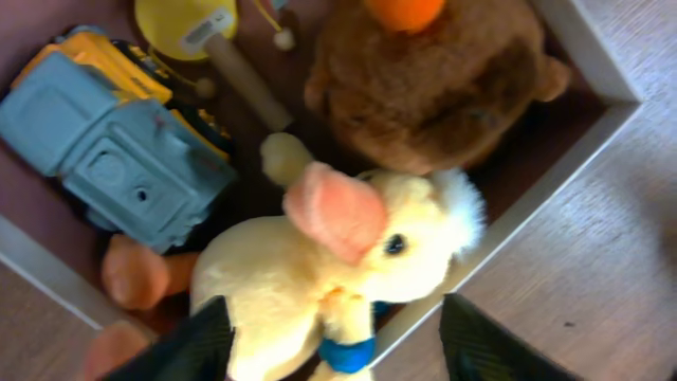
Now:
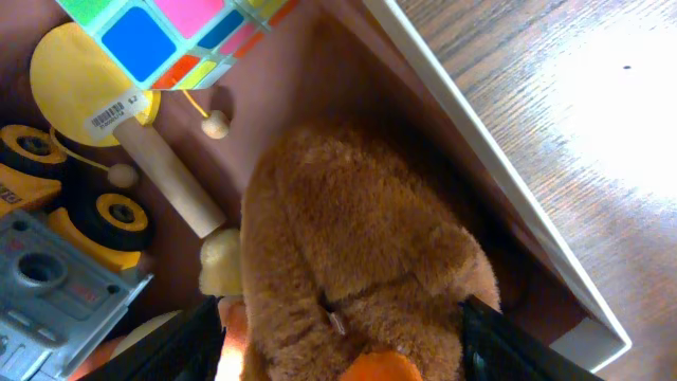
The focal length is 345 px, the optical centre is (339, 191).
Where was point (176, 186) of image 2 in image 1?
[253, 89]
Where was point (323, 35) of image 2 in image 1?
out of view
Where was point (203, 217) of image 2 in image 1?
[279, 116]
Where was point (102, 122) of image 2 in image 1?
[194, 38]
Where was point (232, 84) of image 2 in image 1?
[297, 6]
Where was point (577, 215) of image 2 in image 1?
hidden
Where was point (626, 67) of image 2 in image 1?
out of view
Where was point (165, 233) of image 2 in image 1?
[241, 142]
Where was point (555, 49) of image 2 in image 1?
out of view
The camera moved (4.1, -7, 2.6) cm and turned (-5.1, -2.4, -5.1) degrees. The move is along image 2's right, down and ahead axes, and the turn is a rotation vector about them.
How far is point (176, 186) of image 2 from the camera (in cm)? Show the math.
In image 1: (253, 89)
Lens distortion: small
With the camera's turn undone = (253, 89) rotated by (5.1, 2.4, 5.1) degrees = (277, 49)
Shift in y = 49 - 186 = -137 px
Pixels from centre = 49 - 191 = -142 px
Depth = (focal length × move down - pixels from centre × move ahead) / shift = (345 × (-7) - (-142) × 2.6) / (-137) = (-2415 - (-369.2)) / (-137) = -2045.8 / (-137) = 14.9 cm
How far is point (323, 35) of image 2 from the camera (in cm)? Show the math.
In image 1: out of view, so can't triangulate
Estimated depth ≈ 14.5 cm
